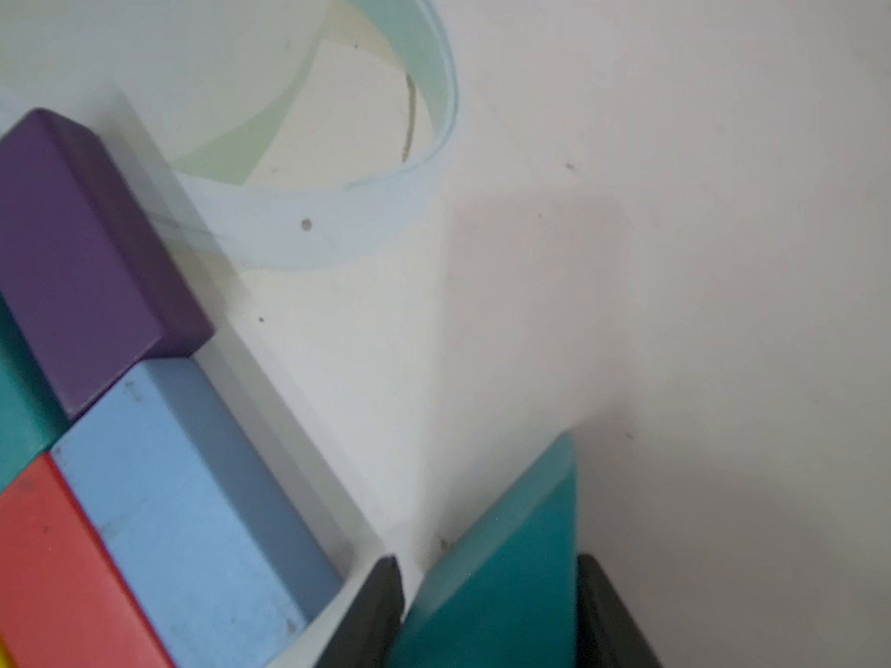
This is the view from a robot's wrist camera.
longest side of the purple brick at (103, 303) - 2 inches
